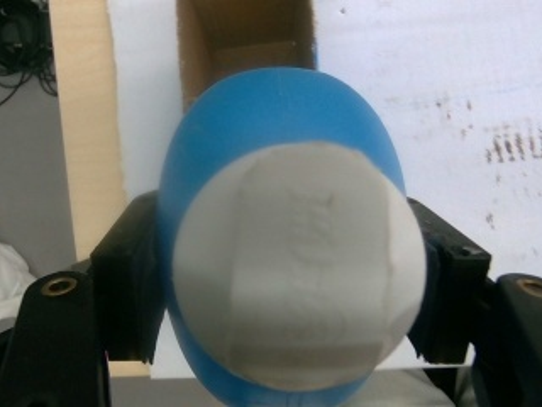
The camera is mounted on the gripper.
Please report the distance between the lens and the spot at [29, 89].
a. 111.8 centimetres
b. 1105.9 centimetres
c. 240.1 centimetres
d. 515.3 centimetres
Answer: a
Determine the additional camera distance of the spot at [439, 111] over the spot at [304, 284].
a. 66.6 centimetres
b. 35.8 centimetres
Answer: b
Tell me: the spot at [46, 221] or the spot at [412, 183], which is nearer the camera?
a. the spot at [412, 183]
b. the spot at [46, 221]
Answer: a
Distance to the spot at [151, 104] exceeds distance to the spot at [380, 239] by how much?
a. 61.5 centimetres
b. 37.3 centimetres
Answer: b
